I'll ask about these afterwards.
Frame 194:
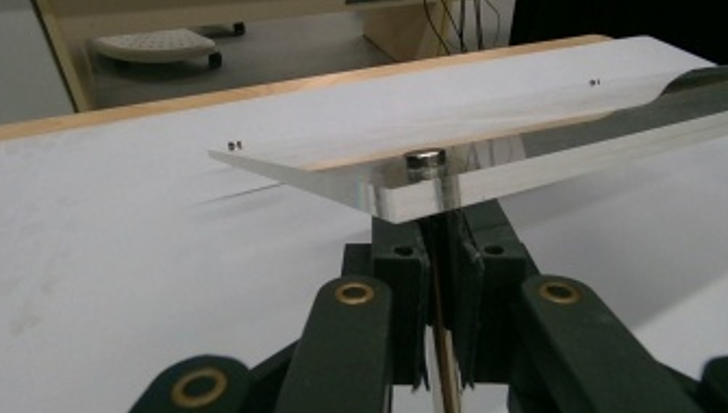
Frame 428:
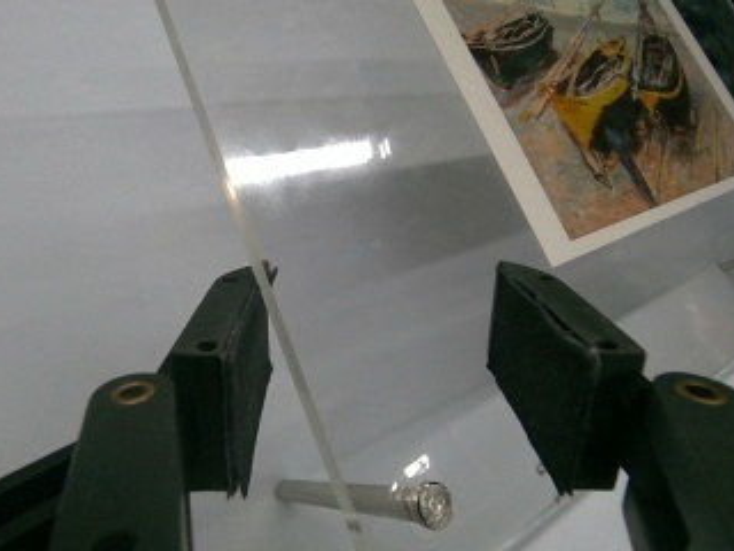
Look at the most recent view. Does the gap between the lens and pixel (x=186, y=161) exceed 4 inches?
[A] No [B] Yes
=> [B] Yes
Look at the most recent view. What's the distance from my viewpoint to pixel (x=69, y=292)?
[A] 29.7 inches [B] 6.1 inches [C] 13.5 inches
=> [B] 6.1 inches
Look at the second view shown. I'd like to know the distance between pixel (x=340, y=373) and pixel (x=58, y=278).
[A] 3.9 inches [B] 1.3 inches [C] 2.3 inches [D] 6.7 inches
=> [A] 3.9 inches
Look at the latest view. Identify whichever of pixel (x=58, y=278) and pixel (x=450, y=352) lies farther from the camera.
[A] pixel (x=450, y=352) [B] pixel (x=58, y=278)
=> [A] pixel (x=450, y=352)
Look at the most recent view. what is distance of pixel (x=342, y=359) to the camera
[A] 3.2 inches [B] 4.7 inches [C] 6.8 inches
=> [C] 6.8 inches
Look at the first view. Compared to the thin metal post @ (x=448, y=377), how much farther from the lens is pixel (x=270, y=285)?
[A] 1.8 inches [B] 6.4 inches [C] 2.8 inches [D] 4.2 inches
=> [B] 6.4 inches
